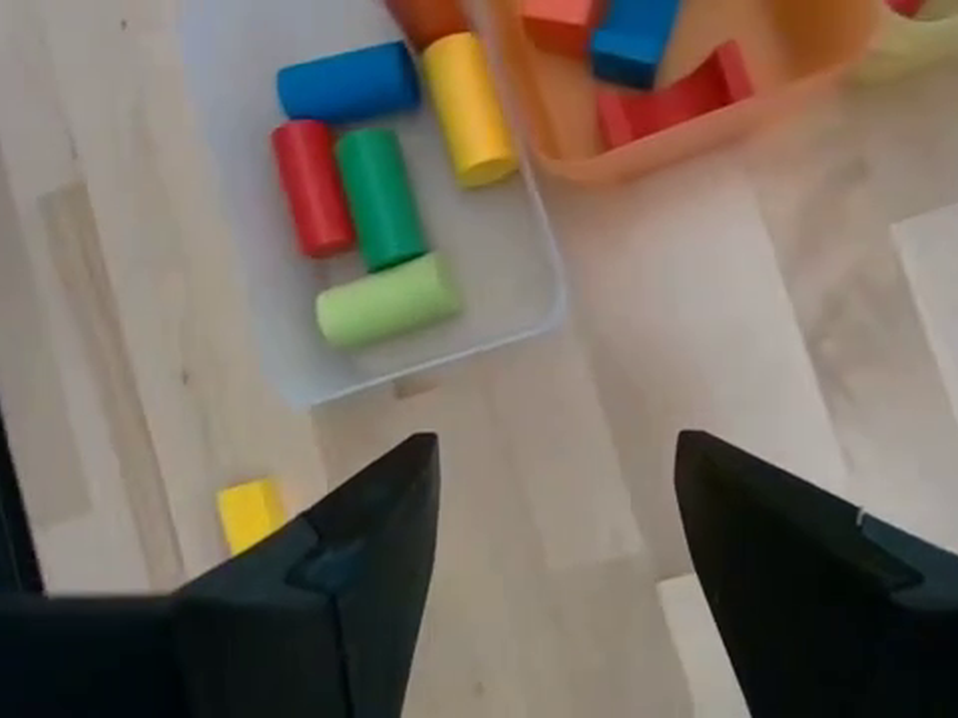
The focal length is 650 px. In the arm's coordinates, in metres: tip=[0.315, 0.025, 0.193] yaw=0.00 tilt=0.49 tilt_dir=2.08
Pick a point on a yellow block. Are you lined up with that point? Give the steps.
Yellow block: at (252, 511)
Spot straight below the gripper: (630, 427)
Error right in the picture: about -0.181 m
Error up in the picture: about -0.043 m
Picture right, in the arm's axes = (cos(yaw), sin(yaw)) = (cos(0.00), sin(0.00)) = (1.000, 0.000)
Picture up, in the arm's axes = (-sin(yaw), cos(yaw)) = (0.000, 1.000)
Move = error right * picture right + error up * picture up = -0.181 * (1.000, 0.000) + (-0.043) * (0.000, 1.000) = (-0.181, -0.043) m
New position = tip + move = (0.315, 0.025) + (-0.181, -0.043) = (0.134, -0.018) m
Distance to move = sqrt((-0.181)^2 + (-0.043)^2) = 0.186 m
Lined up (within 0.02 m)? 0.186 >= 0.02, so no
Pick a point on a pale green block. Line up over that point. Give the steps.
Pale green block: at (404, 298)
Spot straight below the gripper: (630, 427)
Error right in the picture: about -0.096 m
Error up in the picture: about 0.058 m
Picture right, in the arm's axes = (cos(yaw), sin(yaw)) = (cos(0.00), sin(0.00)) = (1.000, 0.000)
Picture up, in the arm's axes = (-sin(yaw), cos(yaw)) = (0.000, 1.000)
Move = error right * picture right + error up * picture up = -0.096 * (1.000, 0.000) + 0.058 * (0.000, 1.000) = (-0.096, 0.058) m
New position = tip + move = (0.315, 0.025) + (-0.096, 0.058) = (0.219, 0.083) m
Distance to move = sqrt((-0.096)^2 + 0.058^2) = 0.112 m
Lined up already (within 0.02 m)? 0.112 >= 0.02, so no
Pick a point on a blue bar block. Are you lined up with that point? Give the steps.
Blue bar block: at (346, 88)
Spot straight below the gripper: (630, 427)
Error right in the picture: about -0.122 m
Error up in the picture: about 0.153 m
Picture right, in the arm's axes = (cos(yaw), sin(yaw)) = (cos(0.00), sin(0.00)) = (1.000, 0.000)
Picture up, in the arm's axes = (-sin(yaw), cos(yaw)) = (0.000, 1.000)
Move = error right * picture right + error up * picture up = -0.122 * (1.000, 0.000) + 0.153 * (0.000, 1.000) = (-0.122, 0.153) m
New position = tip + move = (0.315, 0.025) + (-0.122, 0.153) = (0.193, 0.178) m
Distance to move = sqrt((-0.122)^2 + 0.153^2) = 0.196 m
Lined up (within 0.02 m)? 0.196 >= 0.02, so no
